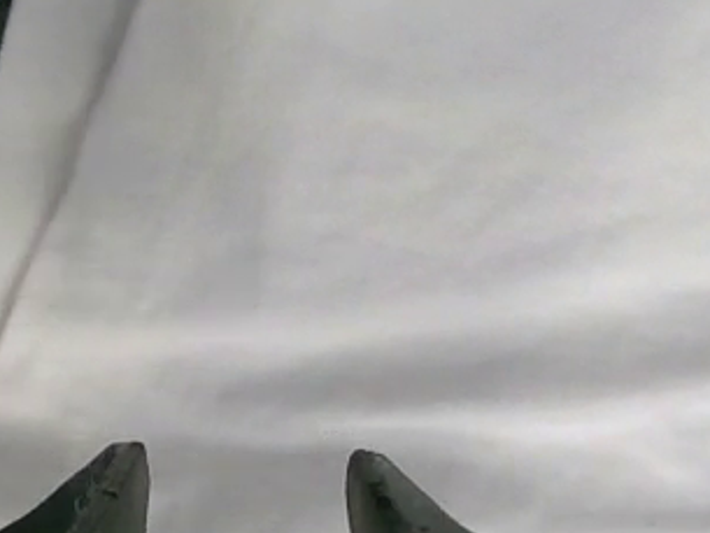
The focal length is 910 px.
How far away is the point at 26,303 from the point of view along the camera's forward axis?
0.572ft

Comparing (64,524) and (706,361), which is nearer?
(64,524)

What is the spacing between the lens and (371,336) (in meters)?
0.200

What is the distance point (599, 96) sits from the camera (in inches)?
7.41

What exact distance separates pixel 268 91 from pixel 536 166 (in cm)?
5.9

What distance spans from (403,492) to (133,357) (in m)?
0.086

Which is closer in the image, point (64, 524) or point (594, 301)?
point (64, 524)

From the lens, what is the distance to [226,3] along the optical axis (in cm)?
15.8

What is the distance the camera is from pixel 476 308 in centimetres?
20.5

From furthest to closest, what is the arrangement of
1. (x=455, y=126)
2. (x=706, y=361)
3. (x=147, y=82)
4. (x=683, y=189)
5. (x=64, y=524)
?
1. (x=706, y=361)
2. (x=683, y=189)
3. (x=455, y=126)
4. (x=147, y=82)
5. (x=64, y=524)

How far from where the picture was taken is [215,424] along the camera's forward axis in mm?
200

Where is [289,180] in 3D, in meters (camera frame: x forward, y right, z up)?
(0.178, -0.013, 0.016)

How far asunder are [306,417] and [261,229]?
0.049m

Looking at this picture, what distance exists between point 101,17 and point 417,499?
0.314 feet

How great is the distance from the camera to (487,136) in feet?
0.608

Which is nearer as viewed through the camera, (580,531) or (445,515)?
(445,515)

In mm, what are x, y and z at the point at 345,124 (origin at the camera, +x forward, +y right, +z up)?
(176, -2, 26)

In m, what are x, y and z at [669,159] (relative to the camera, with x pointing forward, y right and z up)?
(0.201, 0.065, 0.022)

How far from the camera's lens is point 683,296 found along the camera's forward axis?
0.220 metres

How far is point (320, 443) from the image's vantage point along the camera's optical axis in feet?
0.689

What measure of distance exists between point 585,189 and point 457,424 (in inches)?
2.44

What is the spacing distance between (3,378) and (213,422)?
4.7 cm

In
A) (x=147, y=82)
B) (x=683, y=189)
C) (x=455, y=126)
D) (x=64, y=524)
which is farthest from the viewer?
(x=683, y=189)
